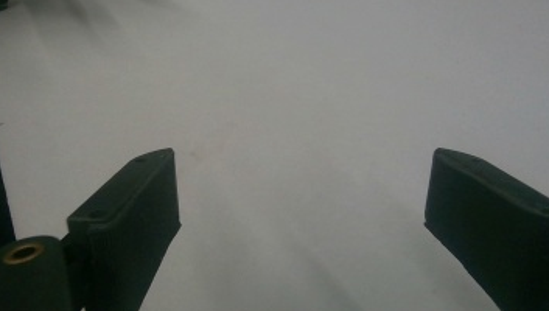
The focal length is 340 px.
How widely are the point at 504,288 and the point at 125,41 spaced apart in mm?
273

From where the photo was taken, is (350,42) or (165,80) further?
(350,42)

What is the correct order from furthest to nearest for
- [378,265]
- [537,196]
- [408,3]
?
[408,3], [378,265], [537,196]

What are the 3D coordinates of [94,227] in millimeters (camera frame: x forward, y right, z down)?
(60, -32, 13)

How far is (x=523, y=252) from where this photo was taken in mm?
69

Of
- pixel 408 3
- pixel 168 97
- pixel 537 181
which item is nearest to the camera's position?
pixel 537 181

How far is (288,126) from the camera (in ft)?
0.633

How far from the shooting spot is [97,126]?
19.2 centimetres

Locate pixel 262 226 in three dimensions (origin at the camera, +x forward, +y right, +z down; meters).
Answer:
(0.150, -0.006, 0.031)

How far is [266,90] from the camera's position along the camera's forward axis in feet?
0.706

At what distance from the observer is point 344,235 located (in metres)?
0.147

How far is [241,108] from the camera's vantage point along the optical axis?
0.667ft

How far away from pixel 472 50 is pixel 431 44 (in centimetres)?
2.8

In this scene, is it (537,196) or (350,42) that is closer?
(537,196)

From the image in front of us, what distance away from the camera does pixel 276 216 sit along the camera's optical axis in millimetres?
153

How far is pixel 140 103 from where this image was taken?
20.6cm

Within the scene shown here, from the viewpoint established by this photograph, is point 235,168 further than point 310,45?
No

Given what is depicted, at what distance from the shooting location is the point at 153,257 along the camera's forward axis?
7.8 cm

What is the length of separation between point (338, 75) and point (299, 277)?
141mm

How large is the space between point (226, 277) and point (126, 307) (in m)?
0.070

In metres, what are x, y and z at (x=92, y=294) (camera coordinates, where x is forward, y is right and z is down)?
(0.063, -0.034, 0.026)

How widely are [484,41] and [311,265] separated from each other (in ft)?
0.741
